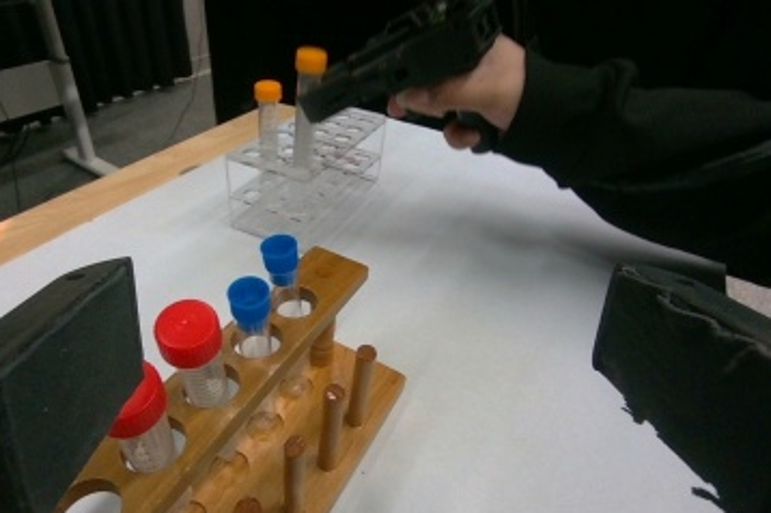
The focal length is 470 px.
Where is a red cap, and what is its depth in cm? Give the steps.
Position in the image: (188, 328)
Edges: (188, 300), (188, 367)
Size in pixels = 367 - 300 = 67 px
True size ~ 2.2 cm
Distance = focal length * true size / size in pixels = 470 * 2.2 / 67 = 15.4 cm
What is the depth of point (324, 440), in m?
0.220
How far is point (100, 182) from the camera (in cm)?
52.7
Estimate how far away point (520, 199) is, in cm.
48.8
